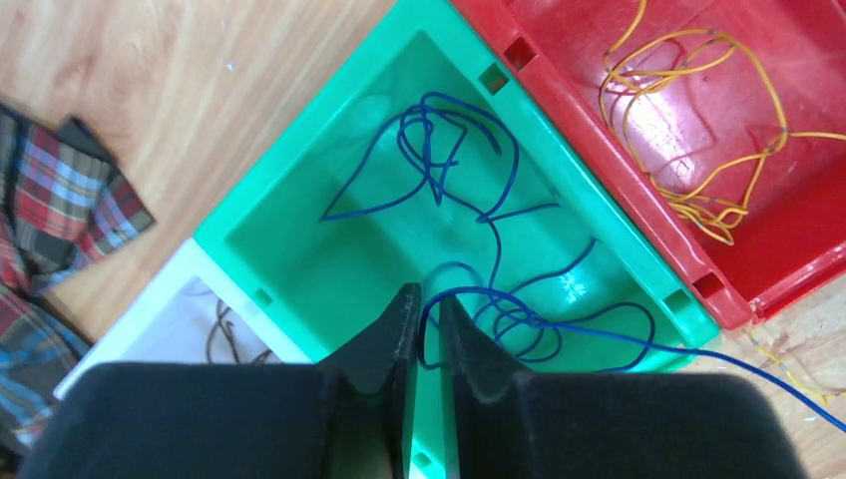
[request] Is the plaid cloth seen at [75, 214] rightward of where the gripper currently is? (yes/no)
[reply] No
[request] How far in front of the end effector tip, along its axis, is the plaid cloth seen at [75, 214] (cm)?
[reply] About 8.6 cm
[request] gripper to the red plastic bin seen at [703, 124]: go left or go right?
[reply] Right
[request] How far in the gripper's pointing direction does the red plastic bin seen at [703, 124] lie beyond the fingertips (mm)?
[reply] About 76 mm
